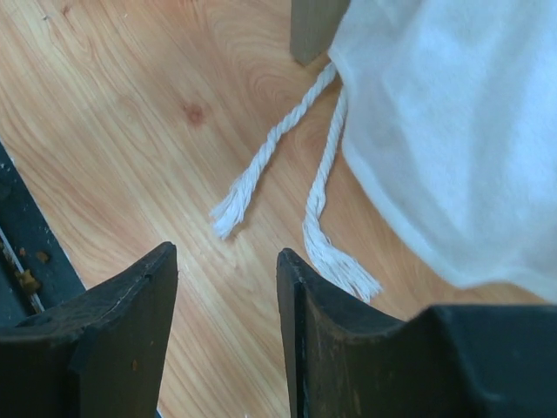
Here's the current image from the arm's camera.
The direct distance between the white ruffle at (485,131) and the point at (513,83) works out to 0.016 m.
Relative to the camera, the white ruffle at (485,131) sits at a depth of 0.128 m.
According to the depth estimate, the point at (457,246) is 0.150 m from the camera.
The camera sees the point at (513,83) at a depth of 0.118 m.
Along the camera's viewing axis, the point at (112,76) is 0.242 m out.
